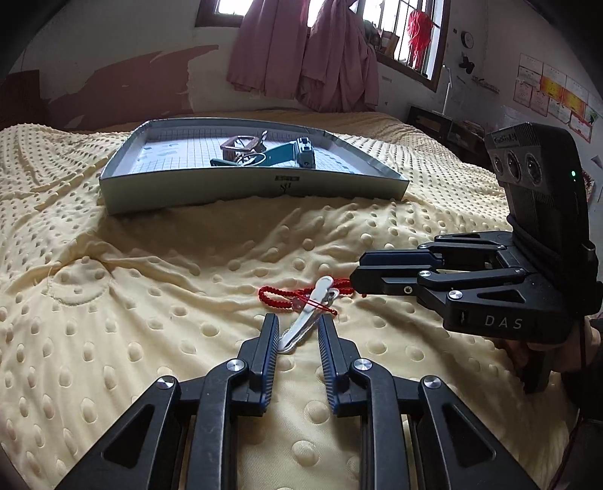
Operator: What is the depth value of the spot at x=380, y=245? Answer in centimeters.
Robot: 18.5 centimeters.
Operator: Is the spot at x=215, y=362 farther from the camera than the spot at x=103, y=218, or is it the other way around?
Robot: The spot at x=103, y=218.
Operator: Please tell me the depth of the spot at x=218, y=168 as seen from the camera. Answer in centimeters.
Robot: 16.6 centimeters.
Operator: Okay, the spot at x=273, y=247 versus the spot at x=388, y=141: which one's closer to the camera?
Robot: The spot at x=273, y=247.
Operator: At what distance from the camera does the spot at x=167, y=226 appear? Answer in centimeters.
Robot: 16.3 centimeters.
